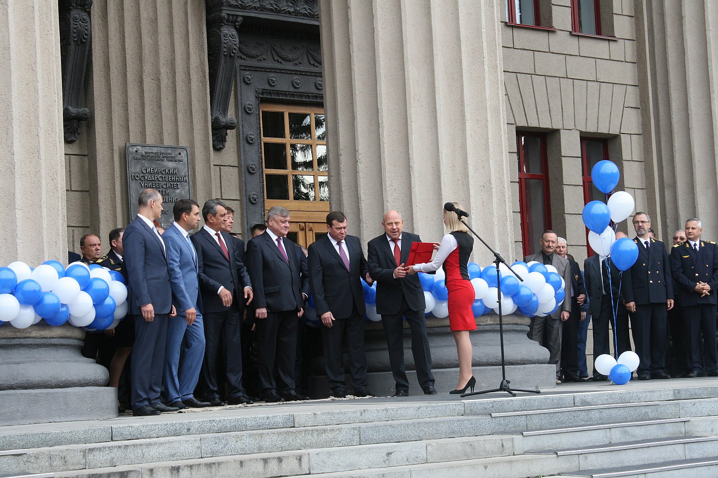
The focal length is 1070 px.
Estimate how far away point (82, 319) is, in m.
9.648
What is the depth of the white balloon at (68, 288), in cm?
935.9
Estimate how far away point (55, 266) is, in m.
9.516
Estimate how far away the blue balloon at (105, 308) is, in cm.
989.1
